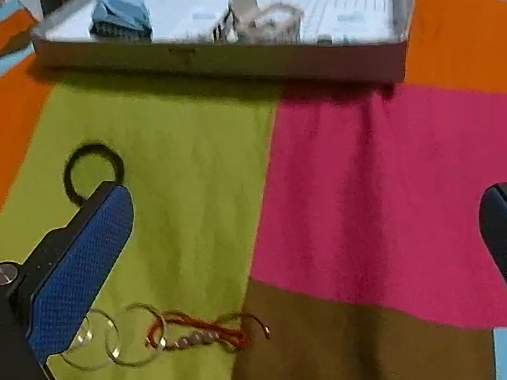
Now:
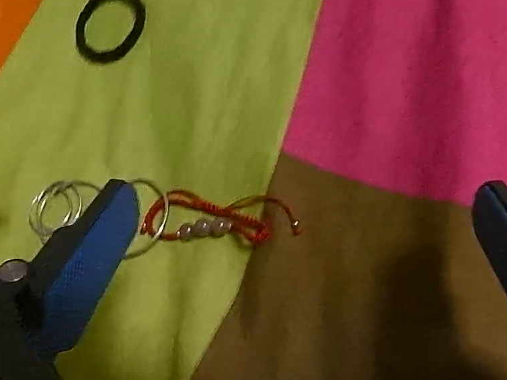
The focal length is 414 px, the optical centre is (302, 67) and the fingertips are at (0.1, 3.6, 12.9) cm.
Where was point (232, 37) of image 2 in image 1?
[200, 187]
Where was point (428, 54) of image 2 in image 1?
[356, 195]
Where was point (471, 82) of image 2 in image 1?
[391, 217]
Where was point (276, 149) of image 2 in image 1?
[246, 276]
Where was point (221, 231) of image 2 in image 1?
[210, 340]
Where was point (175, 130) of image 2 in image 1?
[162, 264]
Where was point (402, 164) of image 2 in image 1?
[344, 283]
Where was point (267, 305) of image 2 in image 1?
out of view
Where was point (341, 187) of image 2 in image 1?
[300, 302]
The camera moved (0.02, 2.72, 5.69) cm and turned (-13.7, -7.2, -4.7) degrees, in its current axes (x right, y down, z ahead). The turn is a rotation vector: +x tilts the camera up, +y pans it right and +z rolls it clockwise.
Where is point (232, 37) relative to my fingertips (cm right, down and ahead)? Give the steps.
In image 1: (200, 187)
Lens distortion: too large to triangulate
Depth by eye ≈ 21.6 cm
Right of the camera = (x - centre x) * depth / focal length = (232 - 302) * 21.6 / 414 = -3.7 cm
Down from the camera = (y - centre y) * depth / focal length = (37 - 67) * 21.6 / 414 = -1.6 cm
Offset = (right, down, depth) - fingertips = (-3.7, -1.6, 21.6) - (0.1, 3.6, 12.9) = (-3.8, -5.2, 8.7) cm
If I closed now, would that point be between the fingertips? no
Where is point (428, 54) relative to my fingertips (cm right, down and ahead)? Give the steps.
In image 1: (356, 195)
Lens distortion: too large to triangulate
Depth by eye ≈ 18.2 cm
Right of the camera ≈ 5.7 cm
Down from the camera ≈ -0.6 cm
Offset = (right, down, depth) - fingertips = (5.7, -0.6, 18.2) - (0.1, 3.6, 12.9) = (5.6, -4.2, 5.3) cm
If I closed now, would that point be between the fingertips? no
